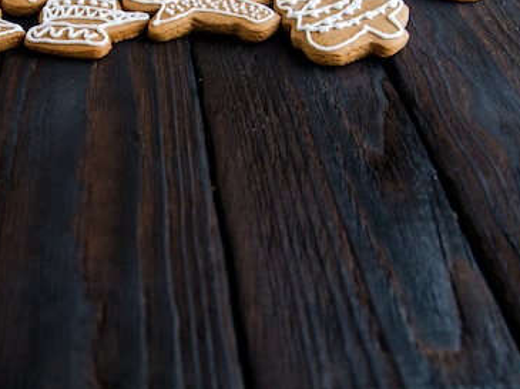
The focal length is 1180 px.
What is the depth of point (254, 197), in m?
0.557
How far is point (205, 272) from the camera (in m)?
0.528
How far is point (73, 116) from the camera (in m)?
0.602
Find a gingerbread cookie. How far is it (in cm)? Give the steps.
Location: (207, 7)
Edges: (123, 4), (278, 16)
Apparent span = sqrt((278 - 123)^2 + (16 - 4)^2) = 155 px
Physical span ≈ 8.5 cm
Distance from the camera = focal length * physical span / apparent span = 1180 * 8.5 / 155 = 64.7 cm
